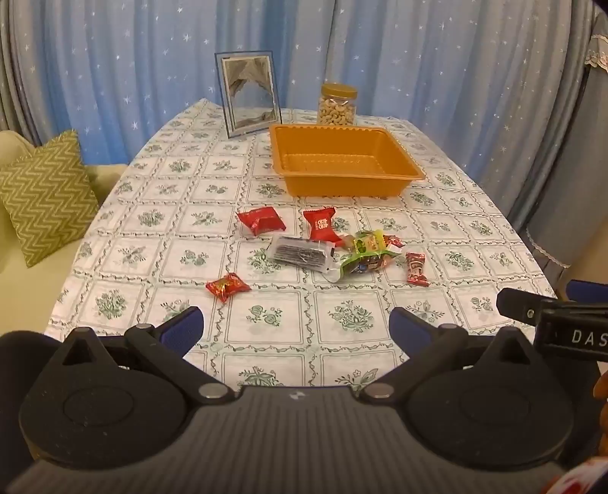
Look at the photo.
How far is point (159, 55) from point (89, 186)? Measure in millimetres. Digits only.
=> 535
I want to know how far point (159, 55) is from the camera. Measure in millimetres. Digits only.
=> 755
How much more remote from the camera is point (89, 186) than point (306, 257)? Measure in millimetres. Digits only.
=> 462
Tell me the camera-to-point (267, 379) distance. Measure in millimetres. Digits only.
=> 259
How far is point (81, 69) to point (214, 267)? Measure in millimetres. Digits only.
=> 1100
